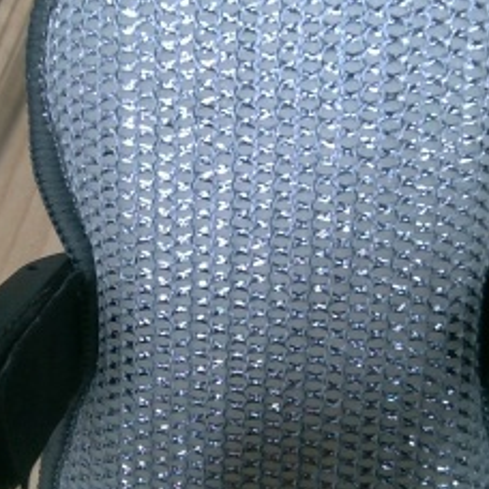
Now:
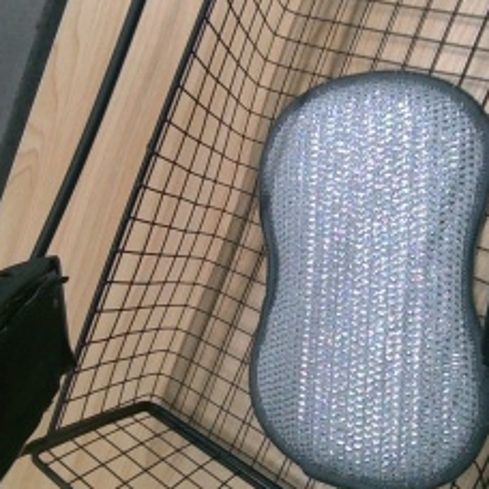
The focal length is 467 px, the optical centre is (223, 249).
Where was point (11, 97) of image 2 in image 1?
out of view
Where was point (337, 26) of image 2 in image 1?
out of view
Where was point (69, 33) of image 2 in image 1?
out of view
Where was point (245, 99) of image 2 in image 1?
out of view
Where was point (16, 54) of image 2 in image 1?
out of view
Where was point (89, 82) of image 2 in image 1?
out of view
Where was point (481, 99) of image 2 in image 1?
out of view
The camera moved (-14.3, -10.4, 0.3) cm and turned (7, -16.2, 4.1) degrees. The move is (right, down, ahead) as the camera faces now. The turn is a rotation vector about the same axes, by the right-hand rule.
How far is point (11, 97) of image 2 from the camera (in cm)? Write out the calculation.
Match in image 1: out of view, so can't triangulate
Depth by eye ≈ 125.8 cm
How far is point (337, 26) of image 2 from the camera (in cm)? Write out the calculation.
Match in image 1: out of view, so can't triangulate
Depth by eye ≈ 22.6 cm
